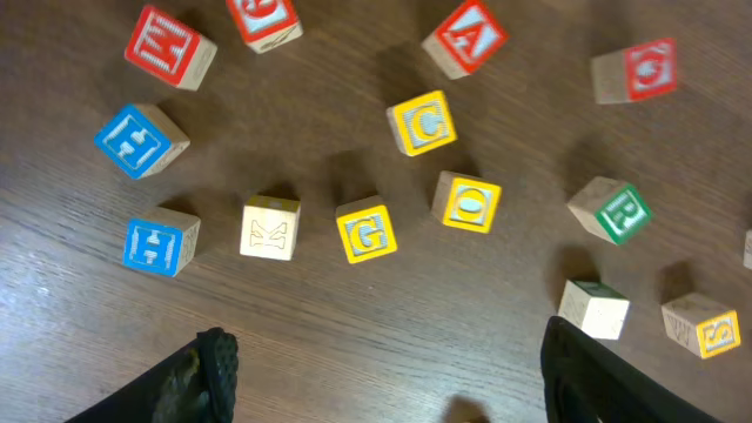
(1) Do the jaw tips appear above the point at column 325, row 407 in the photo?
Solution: yes
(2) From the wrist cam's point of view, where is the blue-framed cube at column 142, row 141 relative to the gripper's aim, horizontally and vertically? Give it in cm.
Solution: left 12.7 centimetres, then up 1.6 centimetres
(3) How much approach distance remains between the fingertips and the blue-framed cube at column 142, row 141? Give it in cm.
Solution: around 13.0 centimetres
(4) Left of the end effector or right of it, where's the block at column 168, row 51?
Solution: left
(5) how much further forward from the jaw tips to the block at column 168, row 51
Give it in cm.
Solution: around 14.3 centimetres
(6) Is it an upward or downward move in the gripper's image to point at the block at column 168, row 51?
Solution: up
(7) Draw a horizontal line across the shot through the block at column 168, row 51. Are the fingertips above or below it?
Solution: below
